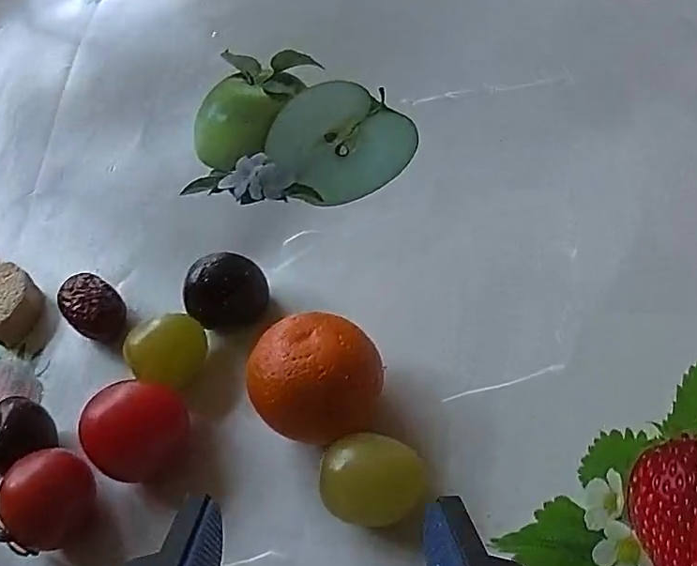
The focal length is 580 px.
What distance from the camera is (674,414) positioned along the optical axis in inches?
5.44

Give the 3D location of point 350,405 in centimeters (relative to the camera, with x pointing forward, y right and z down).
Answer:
(14.0, 0.1, 3.0)

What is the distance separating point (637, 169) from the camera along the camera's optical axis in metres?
0.187

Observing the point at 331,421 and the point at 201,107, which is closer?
the point at 331,421

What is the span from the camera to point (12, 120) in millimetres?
263

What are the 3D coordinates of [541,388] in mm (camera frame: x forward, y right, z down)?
(153, 54, 28)

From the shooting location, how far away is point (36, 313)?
0.674 ft

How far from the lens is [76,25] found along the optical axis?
27.7 centimetres

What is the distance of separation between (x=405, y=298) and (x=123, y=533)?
0.113m

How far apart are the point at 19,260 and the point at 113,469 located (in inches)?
4.98

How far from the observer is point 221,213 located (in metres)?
0.212

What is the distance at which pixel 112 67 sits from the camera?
0.258 m

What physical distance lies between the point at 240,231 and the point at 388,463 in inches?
4.28

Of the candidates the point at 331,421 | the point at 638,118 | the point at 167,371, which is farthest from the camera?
the point at 638,118

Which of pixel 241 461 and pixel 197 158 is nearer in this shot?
pixel 241 461

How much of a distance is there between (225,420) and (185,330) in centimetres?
3.0

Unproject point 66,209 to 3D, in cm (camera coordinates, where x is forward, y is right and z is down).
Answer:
(23.1, -12.2, -3.5)

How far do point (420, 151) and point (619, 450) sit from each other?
12.5 cm

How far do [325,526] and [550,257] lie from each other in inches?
4.17

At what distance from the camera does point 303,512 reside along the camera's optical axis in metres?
0.147

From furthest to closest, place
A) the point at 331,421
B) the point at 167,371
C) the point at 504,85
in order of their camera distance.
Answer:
1. the point at 504,85
2. the point at 167,371
3. the point at 331,421

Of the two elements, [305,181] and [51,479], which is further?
[305,181]

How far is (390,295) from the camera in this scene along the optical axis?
18.1cm
